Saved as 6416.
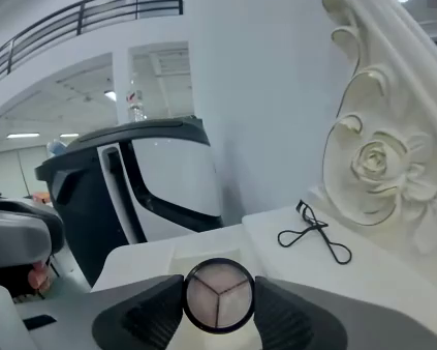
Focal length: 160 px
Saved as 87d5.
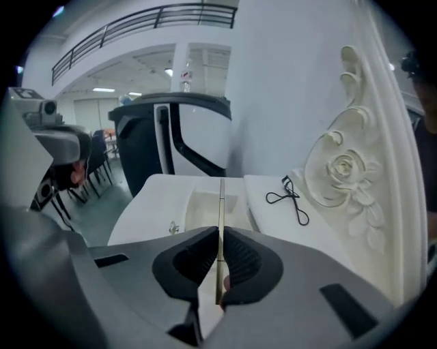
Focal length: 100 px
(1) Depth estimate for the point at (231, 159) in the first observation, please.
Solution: The depth of the point at (231, 159) in the first observation is 76.5 cm.
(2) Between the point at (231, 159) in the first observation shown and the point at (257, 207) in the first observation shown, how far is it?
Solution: The direct distance between the point at (257, 207) in the first observation shown and the point at (231, 159) in the first observation shown works out to 30.2 cm.
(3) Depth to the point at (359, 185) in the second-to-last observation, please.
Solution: The point at (359, 185) in the second-to-last observation appears at a camera distance of 14.6 cm.
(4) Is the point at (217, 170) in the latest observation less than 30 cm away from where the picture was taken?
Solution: no
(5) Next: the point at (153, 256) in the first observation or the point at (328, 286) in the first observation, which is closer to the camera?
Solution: The point at (153, 256) in the first observation and the point at (328, 286) in the first observation differ in depth, and the closer of them is the point at (328, 286) in the first observation.
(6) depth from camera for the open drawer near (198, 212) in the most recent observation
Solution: From the lens, the open drawer near (198, 212) in the most recent observation is about 21.3 cm away.
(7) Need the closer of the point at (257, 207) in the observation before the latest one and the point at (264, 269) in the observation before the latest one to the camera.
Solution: Weighing the point at (257, 207) in the observation before the latest one against the point at (264, 269) in the observation before the latest one for camera distance, the nearer is the point at (264, 269) in the observation before the latest one.
